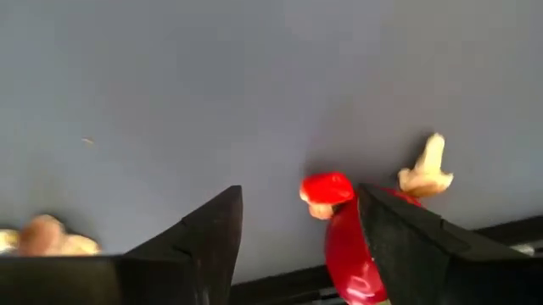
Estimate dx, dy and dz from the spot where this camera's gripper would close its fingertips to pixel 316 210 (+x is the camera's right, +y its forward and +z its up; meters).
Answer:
(0.015, 0.048, -0.016)

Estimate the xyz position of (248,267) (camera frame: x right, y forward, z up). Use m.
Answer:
(-0.016, 0.195, -0.082)

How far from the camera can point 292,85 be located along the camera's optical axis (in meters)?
0.136

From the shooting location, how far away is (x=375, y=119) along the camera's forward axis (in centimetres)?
14.9

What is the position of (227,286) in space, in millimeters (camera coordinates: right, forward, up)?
(-14, 87, -43)

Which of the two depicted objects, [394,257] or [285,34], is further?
[285,34]

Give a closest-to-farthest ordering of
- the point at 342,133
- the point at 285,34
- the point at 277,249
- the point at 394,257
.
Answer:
the point at 394,257 < the point at 285,34 < the point at 342,133 < the point at 277,249

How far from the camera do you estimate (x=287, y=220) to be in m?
0.177

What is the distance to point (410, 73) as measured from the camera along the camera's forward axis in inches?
5.47

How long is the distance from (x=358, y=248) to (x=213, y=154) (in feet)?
0.292

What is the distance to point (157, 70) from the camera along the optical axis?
0.413 ft

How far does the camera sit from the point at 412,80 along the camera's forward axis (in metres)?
0.141

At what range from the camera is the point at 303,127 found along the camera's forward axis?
0.483 feet

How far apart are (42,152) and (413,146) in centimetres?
20.0

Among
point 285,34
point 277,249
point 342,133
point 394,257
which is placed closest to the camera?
point 394,257

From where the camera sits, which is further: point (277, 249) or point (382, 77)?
point (277, 249)

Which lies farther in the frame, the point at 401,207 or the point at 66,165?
the point at 66,165

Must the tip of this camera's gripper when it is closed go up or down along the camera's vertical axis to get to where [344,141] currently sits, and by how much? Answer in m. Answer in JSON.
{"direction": "up", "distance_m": 0.024}

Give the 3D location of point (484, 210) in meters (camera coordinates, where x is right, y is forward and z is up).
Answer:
(0.150, 0.192, -0.042)

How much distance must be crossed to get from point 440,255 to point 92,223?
17.7 centimetres

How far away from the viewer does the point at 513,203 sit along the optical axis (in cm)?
19.1

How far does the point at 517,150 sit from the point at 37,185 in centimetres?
28.0

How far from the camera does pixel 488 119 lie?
0.157 m

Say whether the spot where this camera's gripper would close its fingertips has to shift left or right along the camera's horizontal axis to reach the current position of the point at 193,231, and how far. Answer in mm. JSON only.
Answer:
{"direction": "left", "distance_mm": 30}

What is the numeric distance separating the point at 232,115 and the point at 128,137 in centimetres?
5.4

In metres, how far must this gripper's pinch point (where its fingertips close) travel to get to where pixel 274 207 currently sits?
0.065

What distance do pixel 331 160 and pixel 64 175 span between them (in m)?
0.145
